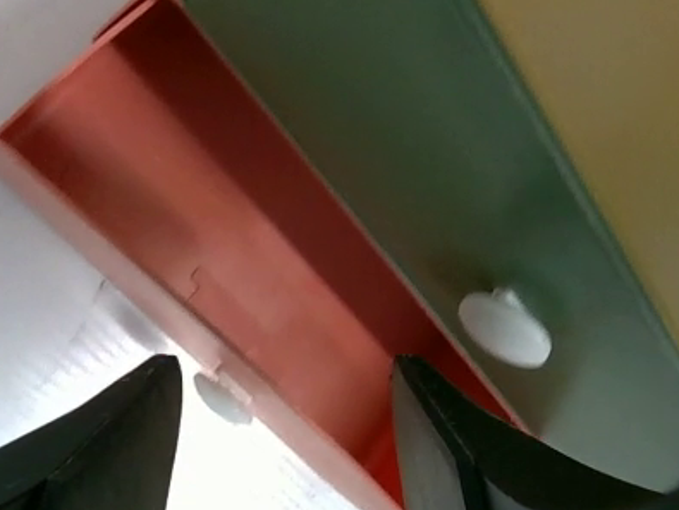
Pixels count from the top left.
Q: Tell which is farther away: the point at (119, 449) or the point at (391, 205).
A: Looks like the point at (391, 205).
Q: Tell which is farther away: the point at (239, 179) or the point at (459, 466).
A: Looks like the point at (239, 179).
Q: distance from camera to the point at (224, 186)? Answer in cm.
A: Depth: 21.9 cm.
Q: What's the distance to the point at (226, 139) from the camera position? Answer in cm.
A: Close to 21.8 cm.
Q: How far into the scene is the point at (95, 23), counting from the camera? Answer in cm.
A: Around 19.7 cm.
